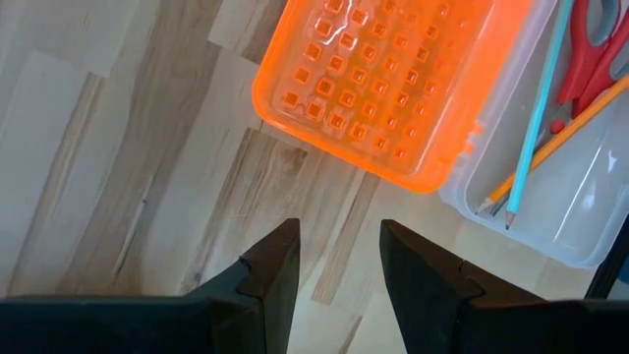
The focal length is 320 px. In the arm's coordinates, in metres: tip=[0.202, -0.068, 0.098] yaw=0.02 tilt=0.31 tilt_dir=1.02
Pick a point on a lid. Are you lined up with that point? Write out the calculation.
Lid: at (380, 67)
Spot straight below the gripper: (304, 193)
Gap right in the picture: about 0.052 m
Gap up in the picture: about 0.086 m
Picture right, in the arm's axes = (cos(yaw), sin(yaw)) = (cos(0.02), sin(0.02)) = (1.000, 0.020)
Picture up, in the arm's axes = (-sin(yaw), cos(yaw)) = (-0.020, 1.000)
Move = gap right * picture right + gap up * picture up = 0.052 * (1.000, 0.020) + 0.086 * (-0.020, 1.000) = (0.050, 0.087) m
Target = tip + move = (0.202, -0.068) + (0.050, 0.087) = (0.252, 0.019) m
Length of the move = sqrt(0.050^2 + 0.087^2) = 0.100 m
Lined up (within 0.02 m)? 0.100 >= 0.02, so no
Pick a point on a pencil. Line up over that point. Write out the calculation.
Pencil: at (560, 28)
Spot straight below the gripper: (304, 193)
Gap right in the picture: about 0.180 m
Gap up in the picture: about 0.115 m
Picture right, in the arm's axes = (cos(yaw), sin(yaw)) = (cos(0.02), sin(0.02)) = (1.000, 0.020)
Picture up, in the arm's axes = (-sin(yaw), cos(yaw)) = (-0.020, 1.000)
Move = gap right * picture right + gap up * picture up = 0.180 * (1.000, 0.020) + 0.115 * (-0.020, 1.000) = (0.178, 0.119) m
Target = tip + move = (0.202, -0.068) + (0.178, 0.119) = (0.380, 0.051) m
Length of the move = sqrt(0.178^2 + 0.119^2) = 0.214 m
Lined up to begin with (within 0.02 m)? 0.214 >= 0.02, so no
